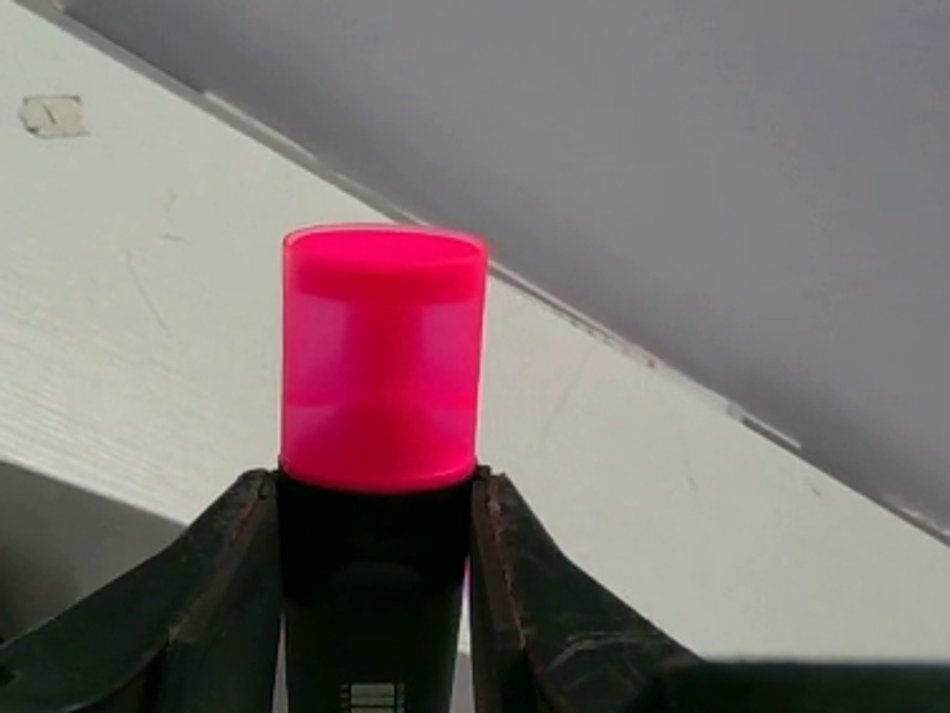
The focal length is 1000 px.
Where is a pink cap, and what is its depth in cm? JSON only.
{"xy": [385, 377], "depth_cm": 12.5}
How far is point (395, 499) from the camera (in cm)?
13.0
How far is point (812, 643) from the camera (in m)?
0.558
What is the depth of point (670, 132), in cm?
50.1
